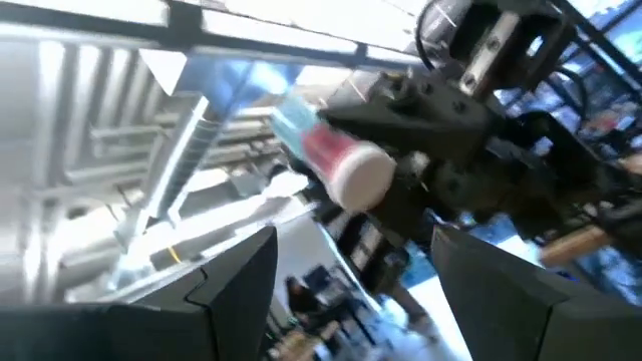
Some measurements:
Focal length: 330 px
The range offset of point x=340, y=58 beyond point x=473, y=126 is 1.83m.
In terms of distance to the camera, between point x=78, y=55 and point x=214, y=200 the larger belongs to point x=214, y=200.
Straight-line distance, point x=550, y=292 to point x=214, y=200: 4.25m.
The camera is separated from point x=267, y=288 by 0.09m.
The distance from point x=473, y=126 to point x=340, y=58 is 1.98m.
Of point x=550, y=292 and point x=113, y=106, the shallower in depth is point x=550, y=292.
